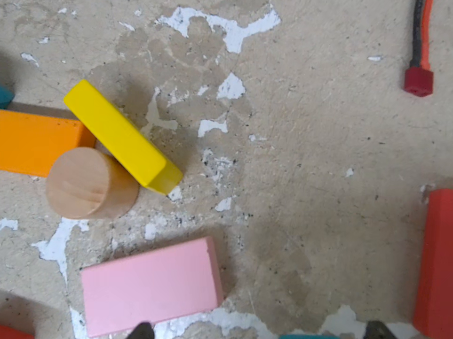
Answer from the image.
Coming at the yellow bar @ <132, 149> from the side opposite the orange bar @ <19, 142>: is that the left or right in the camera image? right
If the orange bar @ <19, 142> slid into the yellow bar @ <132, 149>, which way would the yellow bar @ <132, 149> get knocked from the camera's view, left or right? right
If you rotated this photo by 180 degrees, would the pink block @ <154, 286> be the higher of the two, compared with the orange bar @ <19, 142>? yes
